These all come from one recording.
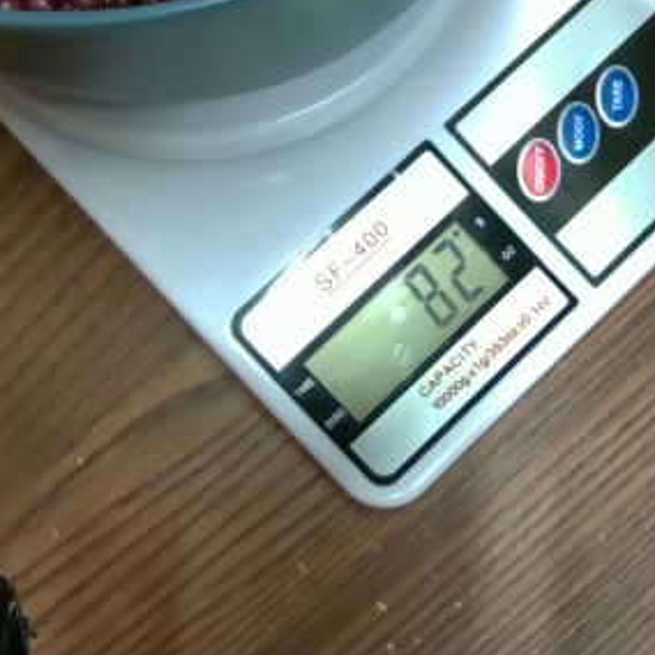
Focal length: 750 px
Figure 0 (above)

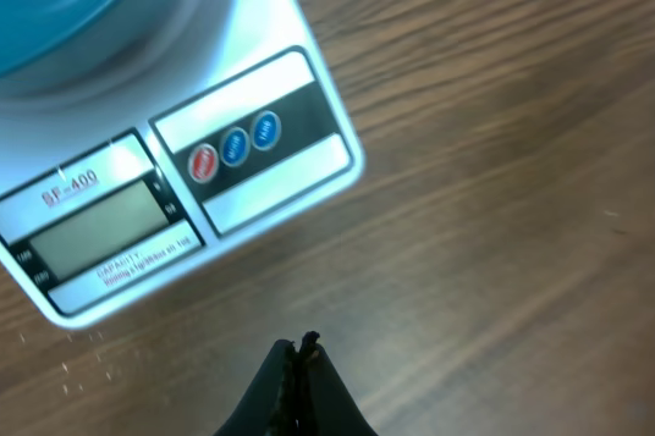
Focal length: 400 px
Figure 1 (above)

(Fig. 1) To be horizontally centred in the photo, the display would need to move right.
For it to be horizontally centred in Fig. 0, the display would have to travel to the left.
